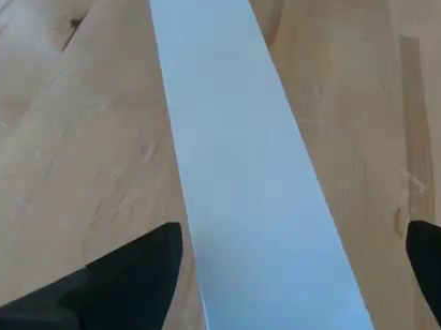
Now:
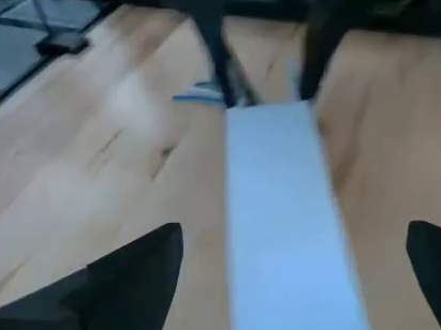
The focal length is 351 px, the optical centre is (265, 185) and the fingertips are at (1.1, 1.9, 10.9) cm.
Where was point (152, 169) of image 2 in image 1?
[60, 42]
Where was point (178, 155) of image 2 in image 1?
[90, 25]
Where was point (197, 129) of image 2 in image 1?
out of view
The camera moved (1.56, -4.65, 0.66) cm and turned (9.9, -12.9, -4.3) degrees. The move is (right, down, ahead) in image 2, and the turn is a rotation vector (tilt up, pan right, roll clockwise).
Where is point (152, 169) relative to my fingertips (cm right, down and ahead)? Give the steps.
In image 1: (60, 42)
Lens distortion: small
Corrected for the turn = (60, 42) rotated by (-9.9, 12.9, 4.3) degrees = (170, 108)
Shift in y = 108 − 169 = -61 px
Pixels from centre = 108 − 185 = -77 px
Depth = (focal length × move down − pixels from centre × move ahead) ÷ shift = (351 × (-4.65) − (-77) × 0.66) ÷ (-61) = (-1632.15 − (-50.82)) ÷ (-61) = -1581.33 ÷ (-61) = 25.9 cm
Right of the camera = (x − centre x) × depth ÷ focal length = (152 − 265) × 25.9 ÷ 351 = -8.3 cm
Down from the camera = (y − centre y) × depth ÷ focal length = (169 − 185) × 25.9 ÷ 351 = -1.2 cm
From the fingertips = (right, down, depth) − fingertips = (-8.3, -1.2, 25.9) − (1.1, 1.9, 10.9) = (-9.4, -3.1, 15.0) cm
If I closed now, would that point be between the fingertips? no
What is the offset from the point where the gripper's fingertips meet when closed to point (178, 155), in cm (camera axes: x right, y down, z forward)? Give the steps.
In image 1: (90, 25)
Lens distortion: small
Corrected for the turn = (90, 25) rotated by (-9.9, 12.9, 4.3) degrees = (196, 94)
Shift in y = 94 − 155 = -61 px
Pixels from centre = 94 − 185 = -91 px
Depth = (focal length × move down − pixels from centre × move ahead) ÷ shift = (351 × (-4.65) − (-91) × 0.66) ÷ (-61) = (-1632.15 − (-60.06)) ÷ (-61) = -1572.09 ÷ (-61) = 25.8 cm
Right of the camera = (x − centre x) × depth ÷ focal length = (178 − 265) × 25.8 ÷ 351 = -6.4 cm
Down from the camera = (y − centre y) × depth ÷ focal length = (155 − 185) × 25.8 ÷ 351 = -2.2 cm
From the fingertips = (right, down, depth) − fingertips = (-6.4, -2.2, 25.8) − (1.1, 1.9, 10.9) = (-7.5, -4.1, 14.9) cm
If I closed now, would that point be between the fingertips? no
